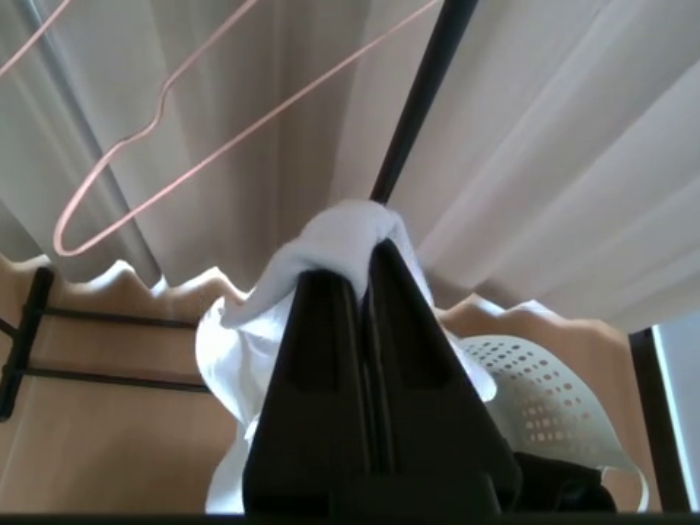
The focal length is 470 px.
From the camera's viewpoint, the farther of pixel column 645, row 50 and pixel column 648, row 347 is pixel column 648, row 347.
From where the picture was taken, pixel column 66, row 444 is about 110.8 cm away.
Depth comparison of pixel column 588, row 379 and pixel column 241, row 156: the farther is pixel column 588, row 379.
The distance from pixel column 648, row 347 to pixel column 241, row 156 is 127.6 cm.
From the viewpoint of this photo, pixel column 114, row 222 is 93.1 cm away.
In this image, the depth of pixel column 487, row 236 is roughly 102.0 cm.
The actual distance between pixel column 645, row 50 and pixel column 66, row 444 is close to 135.4 cm.
